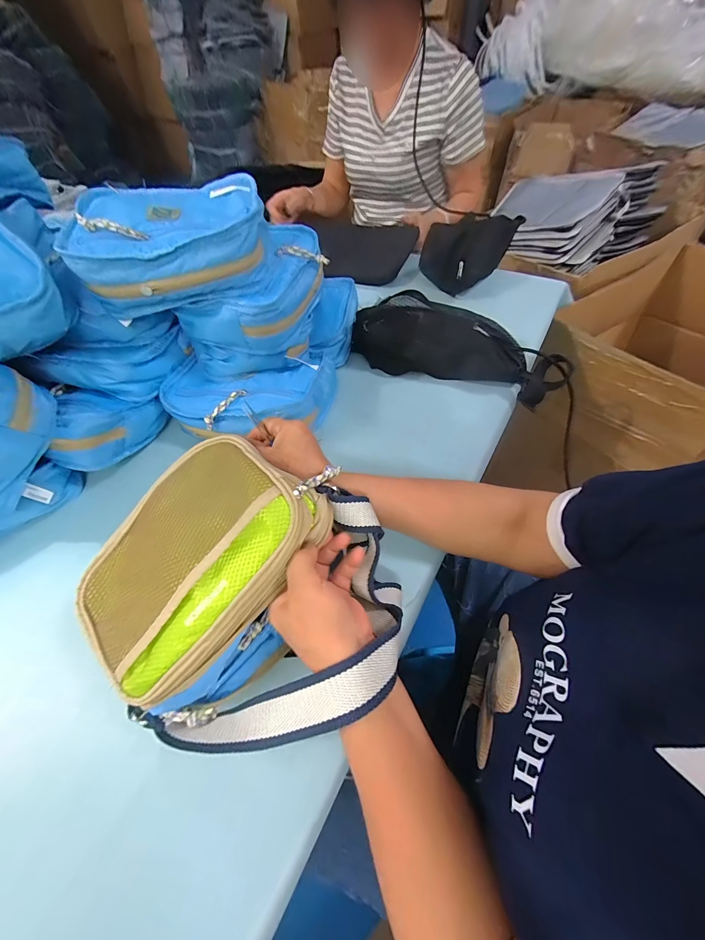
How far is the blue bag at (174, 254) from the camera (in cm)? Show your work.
Edge pixels: (55, 250), (268, 230)
Real size ≈ 26.9 cm
Apparent size = √((268 − 55)² + (250 − 230)²) = 214 px
Focal length ≈ 320 px
Depth = focal length × real size ÷ apparent size = 320 × 26.9 ÷ 214 = 40.2 cm
